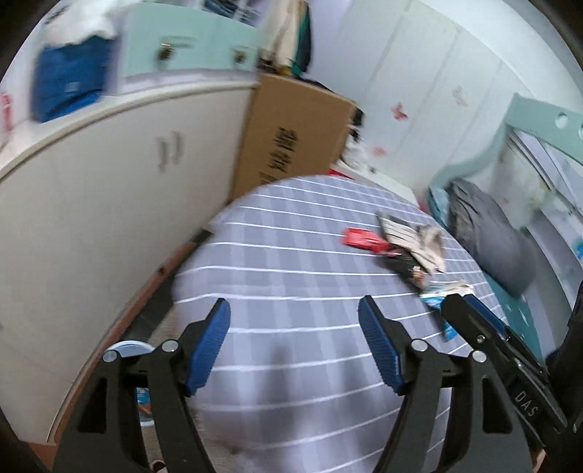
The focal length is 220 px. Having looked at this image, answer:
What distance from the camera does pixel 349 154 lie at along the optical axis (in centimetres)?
139.1

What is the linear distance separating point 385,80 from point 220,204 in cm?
139.7

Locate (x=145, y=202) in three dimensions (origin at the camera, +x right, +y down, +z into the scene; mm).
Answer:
(-485, -134, 612)

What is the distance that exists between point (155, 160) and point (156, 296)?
59.3 cm

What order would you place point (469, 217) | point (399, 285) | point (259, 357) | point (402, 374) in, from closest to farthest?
point (402, 374) → point (259, 357) → point (399, 285) → point (469, 217)

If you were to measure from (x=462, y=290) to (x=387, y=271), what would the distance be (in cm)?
13.7

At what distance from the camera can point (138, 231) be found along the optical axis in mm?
637

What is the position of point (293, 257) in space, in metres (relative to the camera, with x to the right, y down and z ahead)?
(0.001, 0.017, 0.260)

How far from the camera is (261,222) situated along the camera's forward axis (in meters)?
0.28

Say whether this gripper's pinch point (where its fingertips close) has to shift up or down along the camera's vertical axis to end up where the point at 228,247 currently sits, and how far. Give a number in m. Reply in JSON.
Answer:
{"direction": "up", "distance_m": 0.030}

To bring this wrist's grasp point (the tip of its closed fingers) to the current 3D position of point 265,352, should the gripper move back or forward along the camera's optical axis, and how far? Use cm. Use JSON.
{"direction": "forward", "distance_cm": 4.2}

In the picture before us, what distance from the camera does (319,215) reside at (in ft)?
1.09

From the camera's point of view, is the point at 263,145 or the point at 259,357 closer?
the point at 259,357

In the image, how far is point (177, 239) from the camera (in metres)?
0.92

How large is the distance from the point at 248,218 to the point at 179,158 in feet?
1.94

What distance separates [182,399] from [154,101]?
0.67 metres

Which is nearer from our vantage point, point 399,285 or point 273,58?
point 399,285

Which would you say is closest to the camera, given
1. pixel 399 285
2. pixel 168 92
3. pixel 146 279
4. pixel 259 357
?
pixel 259 357

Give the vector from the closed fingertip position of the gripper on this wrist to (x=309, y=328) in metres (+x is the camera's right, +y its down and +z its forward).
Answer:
(0.015, 0.046, 0.071)

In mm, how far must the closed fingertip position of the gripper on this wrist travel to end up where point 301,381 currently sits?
88

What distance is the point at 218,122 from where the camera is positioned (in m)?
0.78

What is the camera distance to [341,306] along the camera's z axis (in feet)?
0.76

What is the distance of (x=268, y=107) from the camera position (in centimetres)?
89.1

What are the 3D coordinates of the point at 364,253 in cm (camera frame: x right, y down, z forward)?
(10.0, 1.4, 30.4)

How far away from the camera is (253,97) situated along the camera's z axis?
879 millimetres

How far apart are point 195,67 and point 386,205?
79.9cm

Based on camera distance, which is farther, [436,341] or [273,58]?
[273,58]
